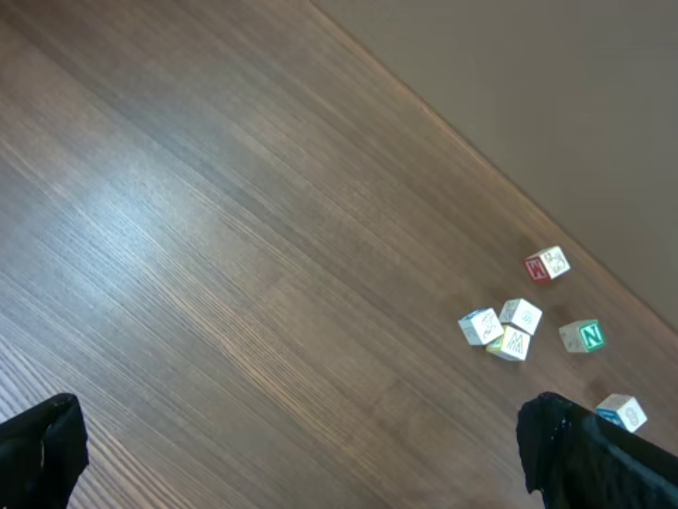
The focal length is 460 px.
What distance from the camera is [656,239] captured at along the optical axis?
53.6 cm

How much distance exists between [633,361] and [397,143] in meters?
0.391

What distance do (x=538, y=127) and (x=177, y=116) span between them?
400 millimetres

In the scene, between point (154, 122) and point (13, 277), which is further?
point (154, 122)

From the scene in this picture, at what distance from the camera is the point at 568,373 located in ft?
1.801

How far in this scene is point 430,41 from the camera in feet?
1.720

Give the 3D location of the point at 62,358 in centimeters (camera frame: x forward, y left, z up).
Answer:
(41.1, 25.8, -9.7)

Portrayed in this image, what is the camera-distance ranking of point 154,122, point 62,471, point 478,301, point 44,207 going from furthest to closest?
point 478,301 > point 154,122 > point 44,207 > point 62,471

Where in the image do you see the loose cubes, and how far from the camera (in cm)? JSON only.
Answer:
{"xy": [507, 328], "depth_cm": 50.9}

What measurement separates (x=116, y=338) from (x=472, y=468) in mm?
388

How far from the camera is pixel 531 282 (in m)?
0.563

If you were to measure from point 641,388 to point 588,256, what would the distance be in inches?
6.63

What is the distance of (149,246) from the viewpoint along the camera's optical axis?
0.454 meters

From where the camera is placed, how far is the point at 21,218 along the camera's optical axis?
1.403ft

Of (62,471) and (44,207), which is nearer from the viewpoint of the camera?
(62,471)

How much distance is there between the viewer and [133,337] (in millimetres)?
431

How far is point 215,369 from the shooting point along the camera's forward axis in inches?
17.52

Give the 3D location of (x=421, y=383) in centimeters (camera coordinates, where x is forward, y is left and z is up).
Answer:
(49.7, -8.8, -13.9)
